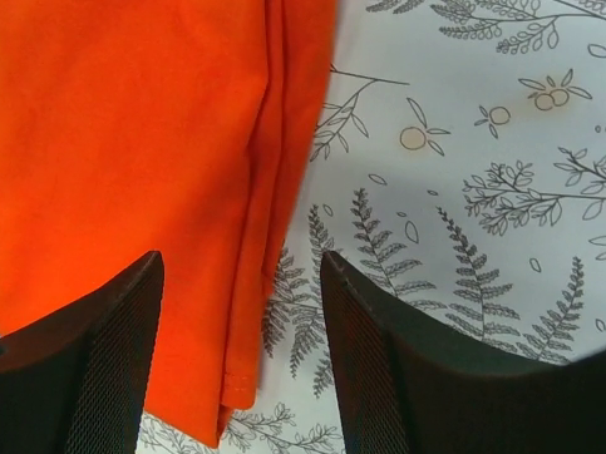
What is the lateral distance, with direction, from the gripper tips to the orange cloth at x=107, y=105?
left 5.6 cm
